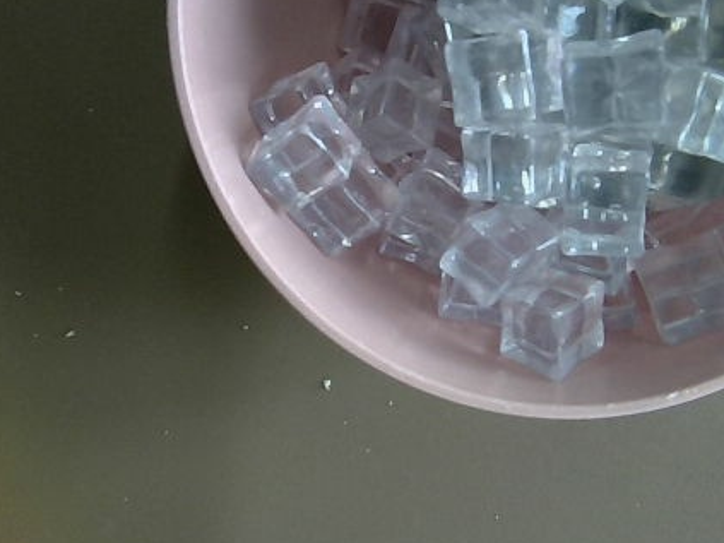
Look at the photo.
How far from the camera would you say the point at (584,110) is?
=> The point at (584,110) lies at roughly 20.6 cm from the camera.
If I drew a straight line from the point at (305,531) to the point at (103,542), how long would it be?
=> As the crow flies, the point at (305,531) to the point at (103,542) is 8.0 cm.
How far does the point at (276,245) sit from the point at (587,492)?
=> A string stretched from the point at (587,492) to the point at (276,245) would measure 18.0 cm.
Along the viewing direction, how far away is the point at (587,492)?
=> From the lens, the point at (587,492) is about 31.6 cm away.
